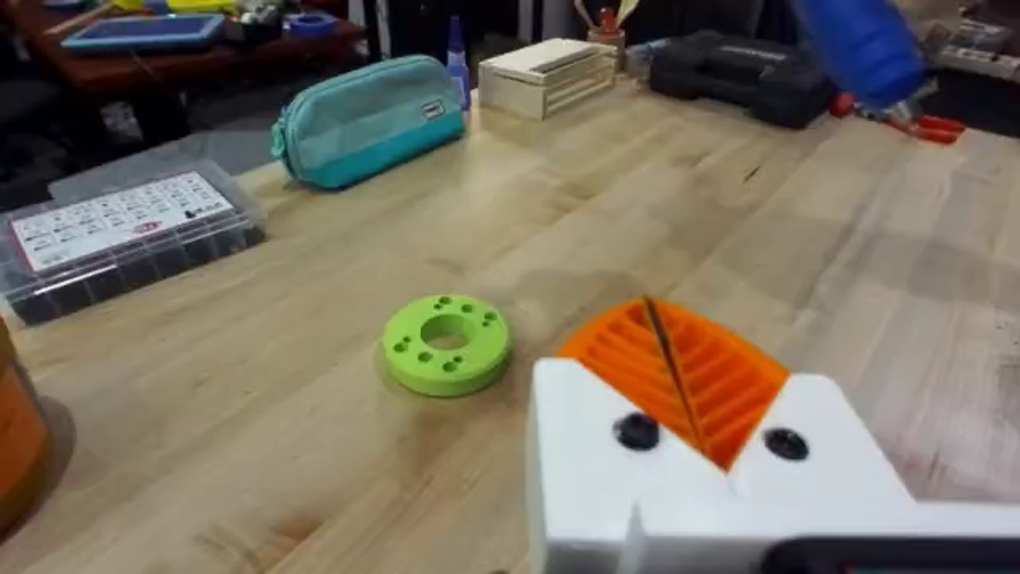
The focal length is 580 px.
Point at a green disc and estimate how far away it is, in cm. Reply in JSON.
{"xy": [448, 332], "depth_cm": 42.6}
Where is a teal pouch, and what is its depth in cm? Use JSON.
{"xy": [373, 117], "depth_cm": 62.9}
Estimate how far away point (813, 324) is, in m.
0.45
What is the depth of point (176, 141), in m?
1.51
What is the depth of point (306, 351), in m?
0.42
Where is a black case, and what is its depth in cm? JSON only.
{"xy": [759, 74], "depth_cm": 77.0}
